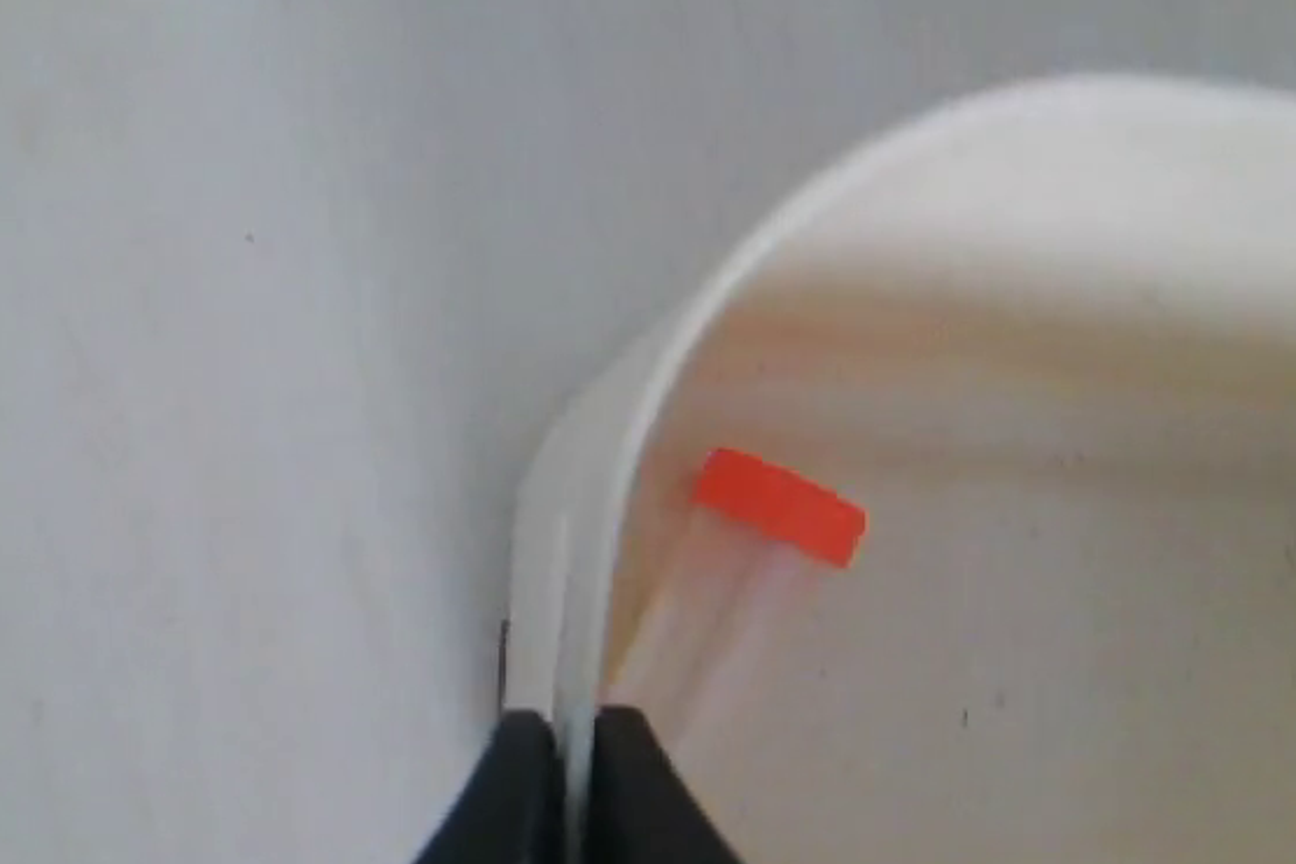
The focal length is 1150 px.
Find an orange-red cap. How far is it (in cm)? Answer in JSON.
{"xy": [744, 487], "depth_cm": 22.2}
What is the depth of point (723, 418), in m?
0.22
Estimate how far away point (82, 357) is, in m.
0.23
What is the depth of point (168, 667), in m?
0.23
